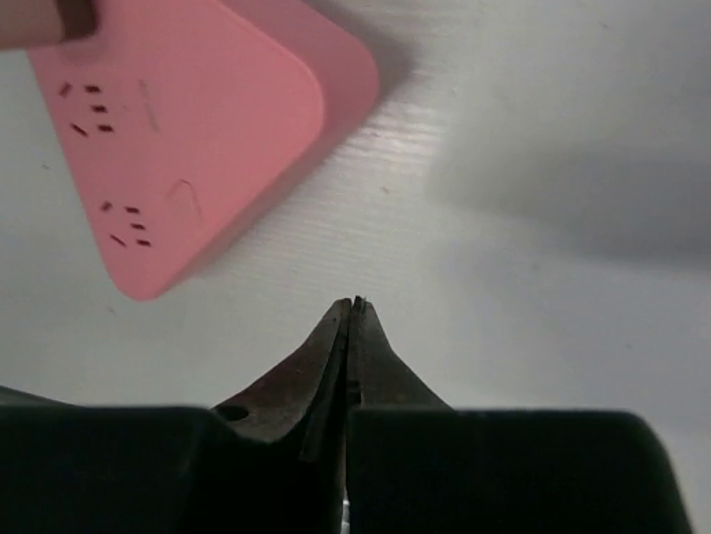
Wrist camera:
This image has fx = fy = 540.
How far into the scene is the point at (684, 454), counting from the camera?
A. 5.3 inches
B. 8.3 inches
B
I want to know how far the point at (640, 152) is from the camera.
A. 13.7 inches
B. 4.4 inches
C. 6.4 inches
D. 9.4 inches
C
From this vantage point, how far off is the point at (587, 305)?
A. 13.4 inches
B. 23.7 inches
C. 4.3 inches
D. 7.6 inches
D
